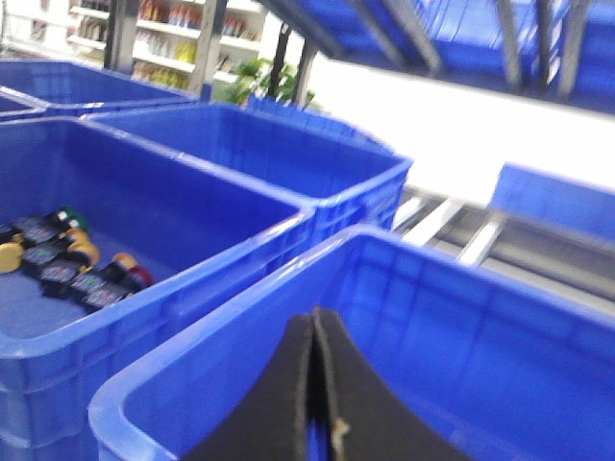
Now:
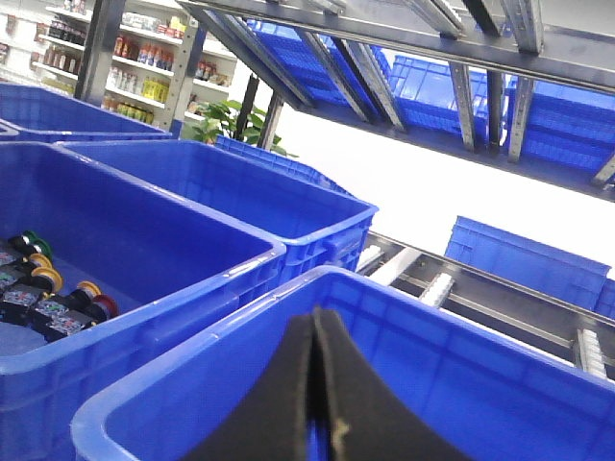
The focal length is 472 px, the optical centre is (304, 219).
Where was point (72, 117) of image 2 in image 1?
[102, 89]
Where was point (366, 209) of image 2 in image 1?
[401, 163]
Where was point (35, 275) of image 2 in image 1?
[71, 250]
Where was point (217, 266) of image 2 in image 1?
[247, 231]
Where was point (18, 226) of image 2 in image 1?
[55, 202]
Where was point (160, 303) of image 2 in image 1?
[184, 276]
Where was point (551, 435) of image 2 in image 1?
[604, 395]
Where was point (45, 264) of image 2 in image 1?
[82, 238]
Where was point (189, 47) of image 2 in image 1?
[214, 3]
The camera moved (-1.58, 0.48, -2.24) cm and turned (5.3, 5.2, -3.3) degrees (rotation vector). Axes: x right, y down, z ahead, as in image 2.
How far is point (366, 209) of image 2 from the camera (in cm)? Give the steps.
Same point in image 1: (401, 163)
Lens distortion: small
Corrected for the turn = (401, 163) rotated by (-5.3, -5.2, 3.3) degrees = (358, 212)
Shift in x = 358 − 366 = -8 px, too small to triangulate
Estimated depth ≈ 80.0 cm
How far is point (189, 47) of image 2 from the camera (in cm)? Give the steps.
Same point in image 1: (214, 3)
Lens distortion: small
Corrected for the turn = (214, 3) rotated by (-5.3, -5.2, 3.3) degrees = (184, 44)
Shift in x = 184 − 189 = -5 px, too small to triangulate
Estimated depth ≈ 181.4 cm
